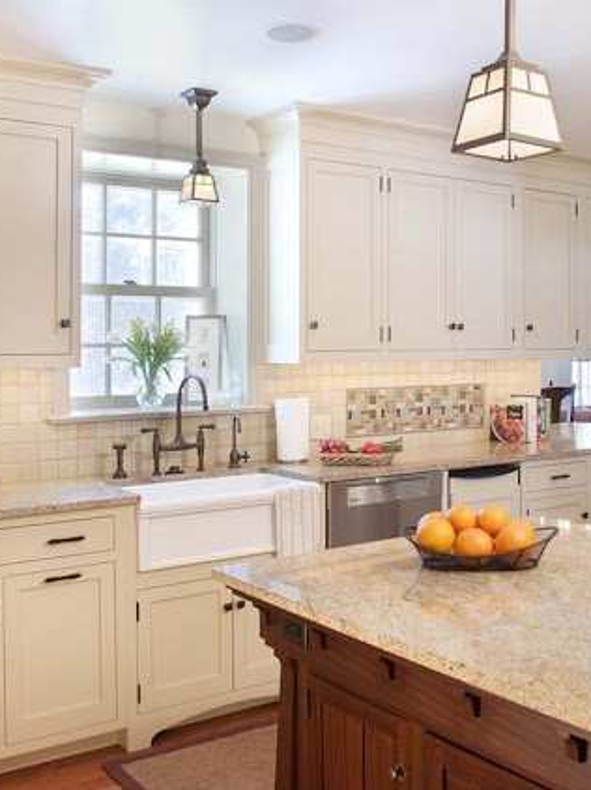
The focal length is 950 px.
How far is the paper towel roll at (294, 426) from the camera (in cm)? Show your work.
Opposite edges: (291, 397), (294, 463)
Actual size ≈ 29.4 cm
Size in pixels = √((294 - 291)² + (463 - 397)²) = 66 px
Distance = focal length · actual size / size in pixels = 950 · 29.4 / 66 = 423.2 cm
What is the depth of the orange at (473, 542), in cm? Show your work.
Opposite edges: (454, 542), (494, 542)
Actual size ≈ 8.9 cm
Size in pixels = 494 - 454 = 40 px
Distance = focal length · actual size / size in pixels = 950 · 8.9 / 40 = 211.4 cm
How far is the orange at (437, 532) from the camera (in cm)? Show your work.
Opposite edges: (415, 532), (455, 532)
Actual size ≈ 9.1 cm
Size in pixels = 455 - 415 = 40 px
Distance = focal length · actual size / size in pixels = 950 · 9.1 / 40 = 216.1 cm
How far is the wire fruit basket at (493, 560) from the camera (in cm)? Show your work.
Opposite edges: (402, 535), (558, 532)
Actual size ≈ 35.0 cm
Size in pixels = √((558 - 402)² + (535 - 532)²) = 156 px
Distance = focal length · actual size / size in pixels = 950 · 35.0 / 156 = 213.1 cm
